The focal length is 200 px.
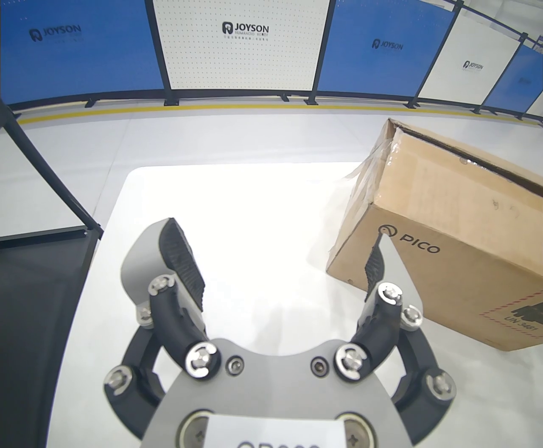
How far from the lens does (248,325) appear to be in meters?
0.269

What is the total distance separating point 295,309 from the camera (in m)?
0.289

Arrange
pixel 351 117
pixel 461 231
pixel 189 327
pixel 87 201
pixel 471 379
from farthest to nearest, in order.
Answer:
pixel 351 117, pixel 87 201, pixel 471 379, pixel 461 231, pixel 189 327

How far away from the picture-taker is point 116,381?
6.0 centimetres

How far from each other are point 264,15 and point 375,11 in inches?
42.38

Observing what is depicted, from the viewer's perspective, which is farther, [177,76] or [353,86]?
[353,86]

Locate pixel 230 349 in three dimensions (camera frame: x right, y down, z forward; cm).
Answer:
(-1.4, 3.9, 6.1)

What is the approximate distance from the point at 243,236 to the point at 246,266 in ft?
0.184

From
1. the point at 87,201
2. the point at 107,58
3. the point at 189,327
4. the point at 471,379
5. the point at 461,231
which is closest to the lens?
the point at 189,327

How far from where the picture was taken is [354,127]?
2071 millimetres

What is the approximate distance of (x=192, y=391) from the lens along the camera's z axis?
0.053 meters

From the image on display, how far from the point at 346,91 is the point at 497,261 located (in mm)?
2748

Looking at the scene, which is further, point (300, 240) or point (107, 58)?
point (107, 58)

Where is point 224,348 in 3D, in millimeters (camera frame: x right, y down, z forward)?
(-16, 38, 62)

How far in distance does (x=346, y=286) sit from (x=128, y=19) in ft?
7.816

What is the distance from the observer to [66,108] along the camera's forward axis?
5.600 ft

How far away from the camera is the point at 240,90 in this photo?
2057 millimetres

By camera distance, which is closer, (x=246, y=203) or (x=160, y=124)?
(x=246, y=203)

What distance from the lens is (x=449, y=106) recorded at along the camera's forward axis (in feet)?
9.449

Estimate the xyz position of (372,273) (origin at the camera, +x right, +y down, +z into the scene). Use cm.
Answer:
(5.0, 2.5, 10.5)

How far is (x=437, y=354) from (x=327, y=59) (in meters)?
2.592

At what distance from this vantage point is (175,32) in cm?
156.7

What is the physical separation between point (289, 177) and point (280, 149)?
51.68 inches
